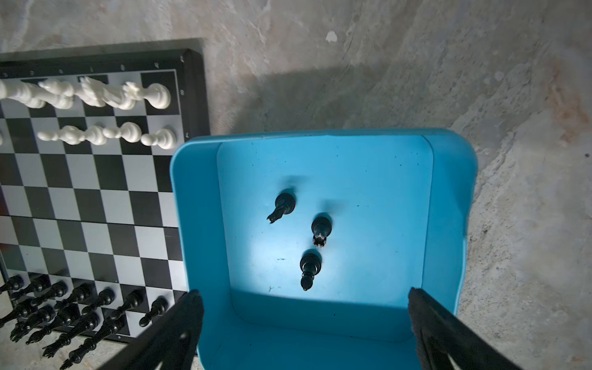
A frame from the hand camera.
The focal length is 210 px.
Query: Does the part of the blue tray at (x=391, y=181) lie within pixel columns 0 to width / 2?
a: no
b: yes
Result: a: no
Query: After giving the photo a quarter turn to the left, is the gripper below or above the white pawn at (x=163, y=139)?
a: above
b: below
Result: a: above
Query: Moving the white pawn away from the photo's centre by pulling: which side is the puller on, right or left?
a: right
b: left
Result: b: left
